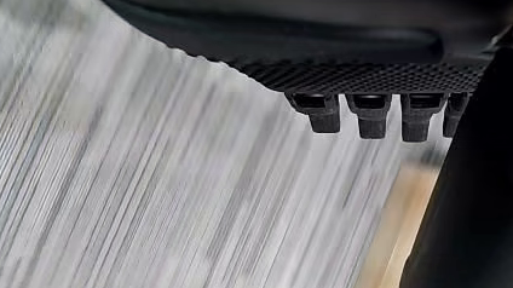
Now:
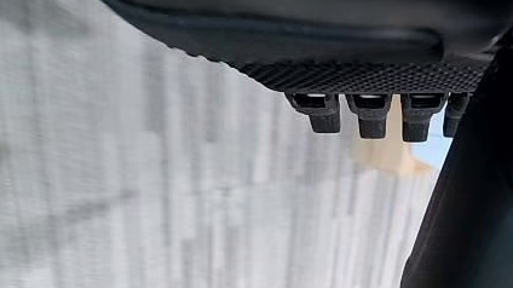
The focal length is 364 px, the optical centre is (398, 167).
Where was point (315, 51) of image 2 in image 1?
on the gripper
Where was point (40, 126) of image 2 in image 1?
[114, 241]
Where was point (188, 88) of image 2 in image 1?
[237, 225]
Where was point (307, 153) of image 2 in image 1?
out of view
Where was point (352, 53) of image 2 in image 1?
on the gripper
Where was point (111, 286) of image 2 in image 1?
out of view
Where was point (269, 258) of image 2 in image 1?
out of view
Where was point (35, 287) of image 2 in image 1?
out of view
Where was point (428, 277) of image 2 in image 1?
on the gripper
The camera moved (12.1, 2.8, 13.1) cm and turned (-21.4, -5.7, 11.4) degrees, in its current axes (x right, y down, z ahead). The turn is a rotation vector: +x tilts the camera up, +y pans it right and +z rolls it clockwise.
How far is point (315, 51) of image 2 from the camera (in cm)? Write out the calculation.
In image 1: it moves with the camera, so can't triangulate
Depth ≈ 6.6 cm
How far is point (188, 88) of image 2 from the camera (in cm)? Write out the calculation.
In image 1: (237, 225)
Lens distortion: small
Without the rotation = (237, 225) rotated by (21.4, 5.7, -11.4) degrees = (280, 115)
Shift in x = 280 - 188 = 92 px
Pixels from centre = 280 - 398 = -118 px
Depth = (focal length × move right - pixels from centre × move ahead) / shift = (364 × 12.1 - (-118) × 13.1) / 92 = (4404.4 - (-1545.8)) / 92 = 5950.2 / 92 = 64.7 cm
